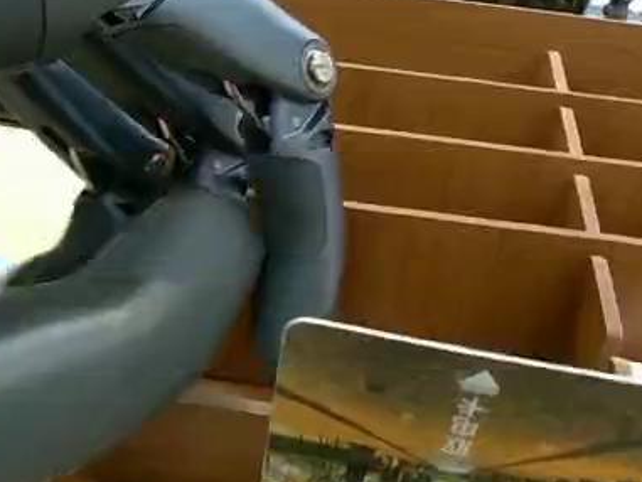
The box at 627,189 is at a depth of 6.7 in.
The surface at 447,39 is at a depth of 8.2 in.
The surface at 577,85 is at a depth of 8.1 in.
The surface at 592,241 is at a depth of 5.9 in.
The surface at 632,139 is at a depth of 7.3 in.
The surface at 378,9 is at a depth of 8.2 in.
